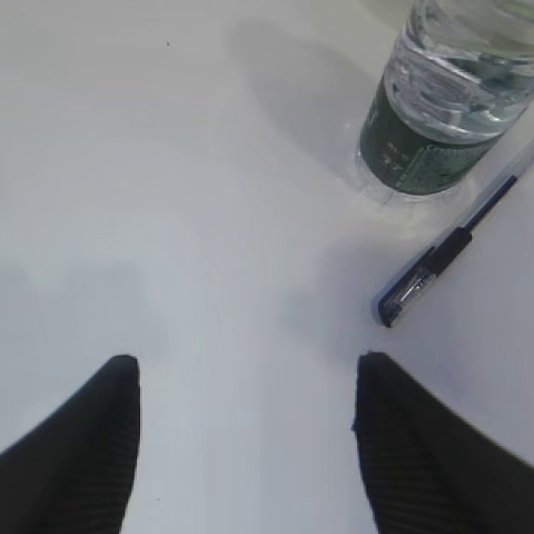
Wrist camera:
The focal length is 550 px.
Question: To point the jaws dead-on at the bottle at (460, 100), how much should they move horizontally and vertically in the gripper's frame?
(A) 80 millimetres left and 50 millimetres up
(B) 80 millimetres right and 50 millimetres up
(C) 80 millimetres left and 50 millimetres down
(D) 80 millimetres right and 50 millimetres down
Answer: B

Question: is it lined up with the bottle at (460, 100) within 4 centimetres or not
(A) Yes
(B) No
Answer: B

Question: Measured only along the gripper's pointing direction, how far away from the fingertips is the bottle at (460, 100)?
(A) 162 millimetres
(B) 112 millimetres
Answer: B

